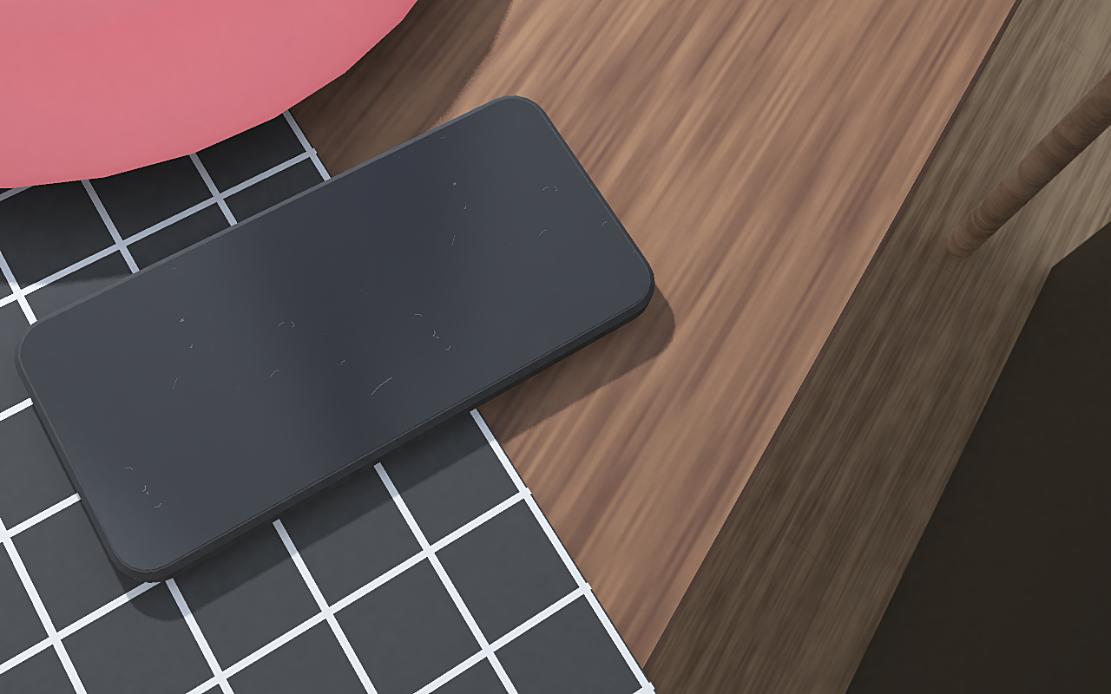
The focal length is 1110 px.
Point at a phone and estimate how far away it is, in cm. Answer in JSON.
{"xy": [327, 334], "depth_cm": 27.6}
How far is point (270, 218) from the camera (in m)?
0.285
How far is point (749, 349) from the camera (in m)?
0.295
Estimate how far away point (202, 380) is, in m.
0.269
